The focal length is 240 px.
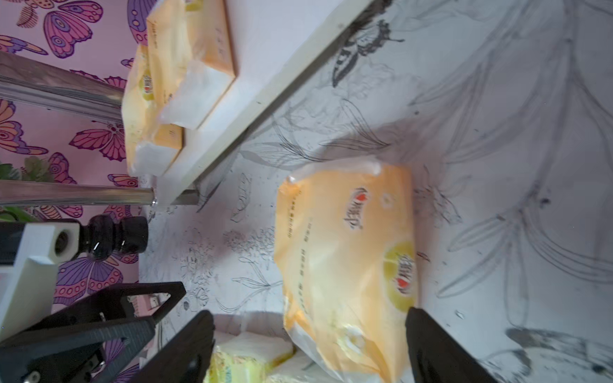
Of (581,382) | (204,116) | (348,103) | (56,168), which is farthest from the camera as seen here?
(56,168)

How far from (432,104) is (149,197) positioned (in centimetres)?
38.6

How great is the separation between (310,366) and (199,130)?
9.48 inches

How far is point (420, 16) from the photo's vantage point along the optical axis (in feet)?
0.551

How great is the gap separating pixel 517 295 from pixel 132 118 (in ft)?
1.239

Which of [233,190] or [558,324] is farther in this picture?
[233,190]

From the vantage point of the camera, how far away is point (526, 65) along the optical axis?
0.418ft

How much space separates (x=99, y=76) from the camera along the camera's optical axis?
25.65 inches

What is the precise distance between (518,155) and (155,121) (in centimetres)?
31.5

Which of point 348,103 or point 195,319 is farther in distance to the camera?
point 348,103

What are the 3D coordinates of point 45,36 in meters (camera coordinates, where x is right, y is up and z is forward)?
(-0.574, 0.316, 0.522)

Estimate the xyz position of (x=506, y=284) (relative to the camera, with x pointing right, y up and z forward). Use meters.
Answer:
(0.111, -0.048, 0.130)

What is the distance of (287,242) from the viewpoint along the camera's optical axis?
19.4 cm

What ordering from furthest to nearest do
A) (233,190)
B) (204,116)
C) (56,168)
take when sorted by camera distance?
(56,168) → (233,190) → (204,116)

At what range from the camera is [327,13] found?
0.479 ft

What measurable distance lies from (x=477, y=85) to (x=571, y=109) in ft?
0.147

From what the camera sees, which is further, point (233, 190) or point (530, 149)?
point (233, 190)

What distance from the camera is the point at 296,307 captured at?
19.3cm

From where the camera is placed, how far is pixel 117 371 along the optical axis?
164mm

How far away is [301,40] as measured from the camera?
6.29 inches

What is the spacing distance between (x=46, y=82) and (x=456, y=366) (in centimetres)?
51.9

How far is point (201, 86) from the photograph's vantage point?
0.673ft

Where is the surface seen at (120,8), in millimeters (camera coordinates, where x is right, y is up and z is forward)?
(-385, 354, 490)
